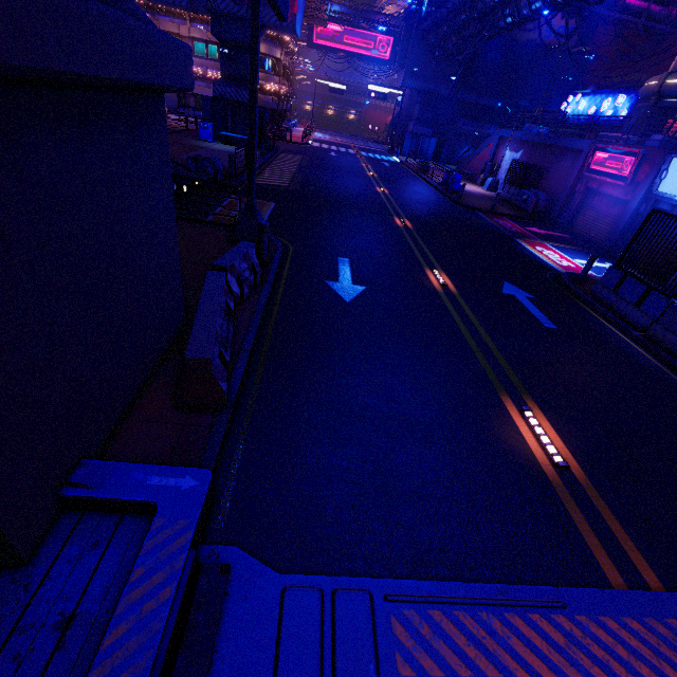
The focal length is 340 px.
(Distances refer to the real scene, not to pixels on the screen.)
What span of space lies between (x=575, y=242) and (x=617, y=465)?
1779cm

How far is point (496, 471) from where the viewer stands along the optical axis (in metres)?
4.80

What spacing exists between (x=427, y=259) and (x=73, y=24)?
10918 millimetres

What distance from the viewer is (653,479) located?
5.19 metres

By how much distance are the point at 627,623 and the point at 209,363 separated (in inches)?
206

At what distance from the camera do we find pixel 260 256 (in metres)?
8.56

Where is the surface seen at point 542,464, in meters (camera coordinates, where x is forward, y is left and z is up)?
(5.04, -3.03, -1.88)

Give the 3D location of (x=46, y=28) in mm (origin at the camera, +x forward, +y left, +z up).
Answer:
(2039, 1762, 1870)

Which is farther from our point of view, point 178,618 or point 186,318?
point 186,318

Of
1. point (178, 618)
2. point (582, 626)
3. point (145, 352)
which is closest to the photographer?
point (178, 618)

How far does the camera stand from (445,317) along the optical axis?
848cm

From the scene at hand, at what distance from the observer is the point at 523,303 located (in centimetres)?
1017

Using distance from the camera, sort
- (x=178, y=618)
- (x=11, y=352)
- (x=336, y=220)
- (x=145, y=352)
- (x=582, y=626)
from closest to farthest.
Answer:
(x=11, y=352)
(x=178, y=618)
(x=582, y=626)
(x=145, y=352)
(x=336, y=220)

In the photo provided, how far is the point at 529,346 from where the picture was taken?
8008mm

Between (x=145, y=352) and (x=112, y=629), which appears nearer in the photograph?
(x=112, y=629)

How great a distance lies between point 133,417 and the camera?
14.0 ft

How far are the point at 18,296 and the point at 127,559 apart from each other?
7.82 ft

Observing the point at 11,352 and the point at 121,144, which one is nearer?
the point at 11,352

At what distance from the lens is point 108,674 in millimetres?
2275

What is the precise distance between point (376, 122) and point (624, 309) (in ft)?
277

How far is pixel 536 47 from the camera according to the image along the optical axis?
38469 mm

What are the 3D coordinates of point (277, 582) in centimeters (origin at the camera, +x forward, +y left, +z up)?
(319, 57, -229)

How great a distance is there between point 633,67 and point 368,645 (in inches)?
2004
